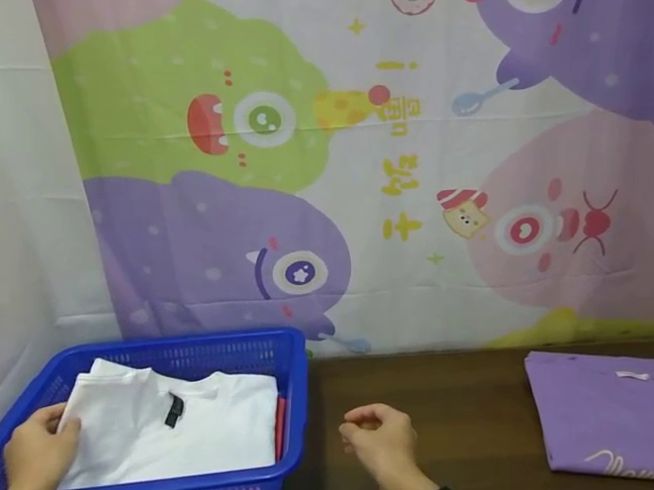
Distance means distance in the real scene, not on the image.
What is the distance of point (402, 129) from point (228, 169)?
0.245m

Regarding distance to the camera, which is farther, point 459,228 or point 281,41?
point 459,228

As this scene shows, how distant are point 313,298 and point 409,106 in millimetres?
357

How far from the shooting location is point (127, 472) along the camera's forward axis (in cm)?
63.0

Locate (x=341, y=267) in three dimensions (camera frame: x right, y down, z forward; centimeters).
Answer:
(2.4, 3.7, 78.2)

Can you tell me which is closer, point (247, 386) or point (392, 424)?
point (392, 424)

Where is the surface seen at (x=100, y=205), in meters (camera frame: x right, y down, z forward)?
(-0.324, -0.065, 0.759)

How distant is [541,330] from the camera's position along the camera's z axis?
0.840 metres

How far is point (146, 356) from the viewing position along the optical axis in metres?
0.795

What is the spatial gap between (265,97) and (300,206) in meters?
0.176

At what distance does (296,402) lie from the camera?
629 millimetres

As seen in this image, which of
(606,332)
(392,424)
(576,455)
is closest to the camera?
(392,424)

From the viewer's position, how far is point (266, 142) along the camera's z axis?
2.238ft

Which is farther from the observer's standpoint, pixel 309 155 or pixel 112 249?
pixel 112 249

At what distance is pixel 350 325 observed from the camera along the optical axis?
83.3 centimetres

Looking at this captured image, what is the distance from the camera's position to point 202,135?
0.670 metres

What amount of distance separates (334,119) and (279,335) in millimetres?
354

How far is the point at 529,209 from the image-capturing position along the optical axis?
72.7 centimetres

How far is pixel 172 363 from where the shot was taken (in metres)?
0.799

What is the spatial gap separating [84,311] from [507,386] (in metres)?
0.634

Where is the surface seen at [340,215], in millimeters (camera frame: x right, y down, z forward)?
(20, -49, 739)

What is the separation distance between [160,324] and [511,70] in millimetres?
667

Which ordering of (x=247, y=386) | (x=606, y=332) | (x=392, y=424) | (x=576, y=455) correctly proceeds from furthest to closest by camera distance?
(x=606, y=332)
(x=247, y=386)
(x=576, y=455)
(x=392, y=424)
